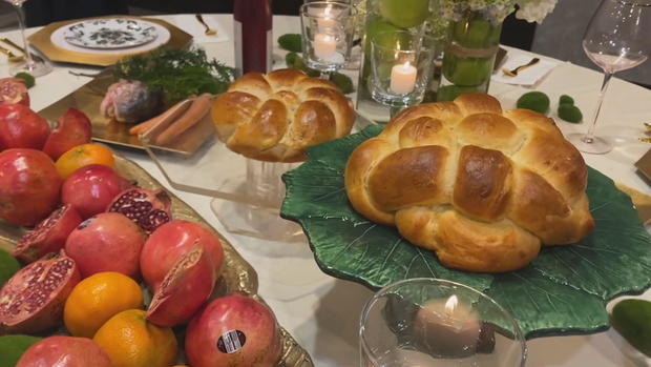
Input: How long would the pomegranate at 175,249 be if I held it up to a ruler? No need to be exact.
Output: It's 0.1 metres long.
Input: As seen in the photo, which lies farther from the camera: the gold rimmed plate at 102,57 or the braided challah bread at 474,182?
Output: The gold rimmed plate is more distant.
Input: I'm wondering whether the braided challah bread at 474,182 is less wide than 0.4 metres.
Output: yes
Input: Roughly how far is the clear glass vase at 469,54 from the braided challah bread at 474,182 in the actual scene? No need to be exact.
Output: Around 0.4 metres, point to point.
